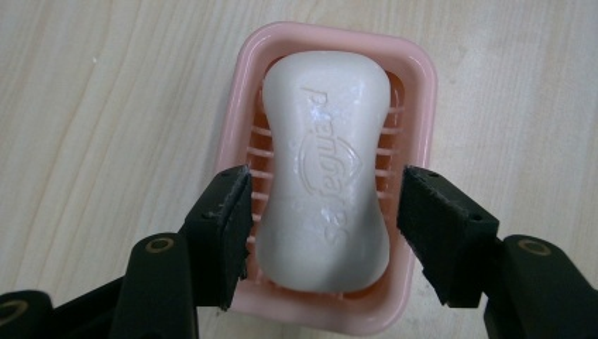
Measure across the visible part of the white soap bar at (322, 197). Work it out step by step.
Real size ≈ 8.8 cm
Edge pixels: (322, 291), (324, 53)
Apparent size = sqrt((324 - 322)^2 + (291 - 53)^2) = 238 px
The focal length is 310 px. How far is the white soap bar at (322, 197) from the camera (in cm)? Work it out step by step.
Distance = focal length * real size / apparent size = 310 * 8.8 / 238 = 11.5 cm
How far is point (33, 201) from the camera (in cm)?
16.0
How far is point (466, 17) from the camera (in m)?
0.159
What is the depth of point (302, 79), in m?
0.111
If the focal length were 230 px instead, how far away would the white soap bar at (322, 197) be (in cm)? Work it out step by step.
Distance = focal length * real size / apparent size = 230 * 8.8 / 238 = 8.5 cm
